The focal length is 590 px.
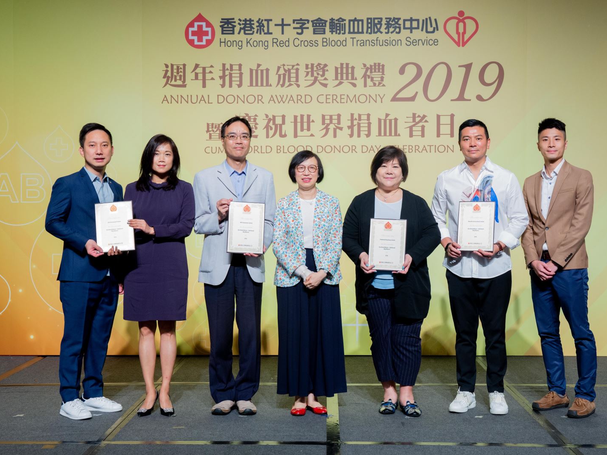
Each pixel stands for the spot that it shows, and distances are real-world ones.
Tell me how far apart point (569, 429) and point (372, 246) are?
1.41 m

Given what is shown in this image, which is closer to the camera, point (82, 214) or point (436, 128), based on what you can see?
point (82, 214)

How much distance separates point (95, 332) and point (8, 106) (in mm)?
2501

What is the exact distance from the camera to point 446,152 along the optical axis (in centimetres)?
481

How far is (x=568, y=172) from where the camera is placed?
3.35 meters

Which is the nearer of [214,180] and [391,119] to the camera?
[214,180]

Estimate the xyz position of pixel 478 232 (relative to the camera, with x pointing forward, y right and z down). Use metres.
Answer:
(3.23, 0.96, 0.03)

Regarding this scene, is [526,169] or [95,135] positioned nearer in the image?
[95,135]

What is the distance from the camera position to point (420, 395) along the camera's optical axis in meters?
3.75

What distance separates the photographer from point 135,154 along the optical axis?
4.90 meters

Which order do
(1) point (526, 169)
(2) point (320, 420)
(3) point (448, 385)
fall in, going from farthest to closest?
(1) point (526, 169), (3) point (448, 385), (2) point (320, 420)

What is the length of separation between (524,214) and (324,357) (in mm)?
1386

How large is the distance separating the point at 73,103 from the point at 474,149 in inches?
131

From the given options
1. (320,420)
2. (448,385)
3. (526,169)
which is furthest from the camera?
(526,169)

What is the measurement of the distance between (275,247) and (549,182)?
1.64m

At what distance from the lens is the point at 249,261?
3337mm

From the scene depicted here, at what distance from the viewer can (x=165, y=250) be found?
3327 mm

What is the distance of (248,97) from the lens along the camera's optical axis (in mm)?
4855

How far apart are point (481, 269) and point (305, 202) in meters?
1.05

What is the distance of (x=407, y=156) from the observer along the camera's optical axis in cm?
496

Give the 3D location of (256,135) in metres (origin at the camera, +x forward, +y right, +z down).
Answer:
(4.86, -0.39, -0.76)

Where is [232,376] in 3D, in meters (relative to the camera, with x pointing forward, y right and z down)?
(3.46, -0.42, 0.87)

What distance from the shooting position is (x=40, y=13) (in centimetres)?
487
